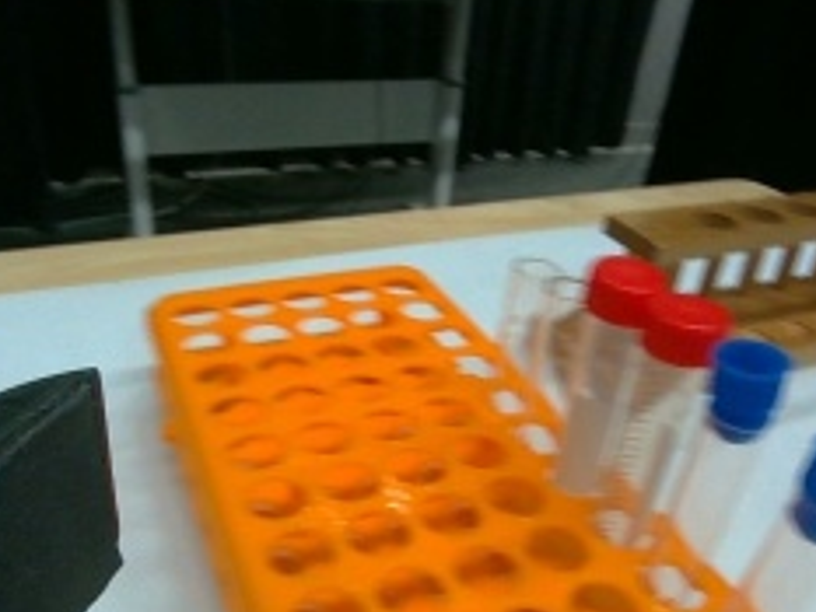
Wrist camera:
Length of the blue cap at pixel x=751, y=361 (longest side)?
2.2 cm
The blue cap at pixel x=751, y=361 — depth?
17.0 cm
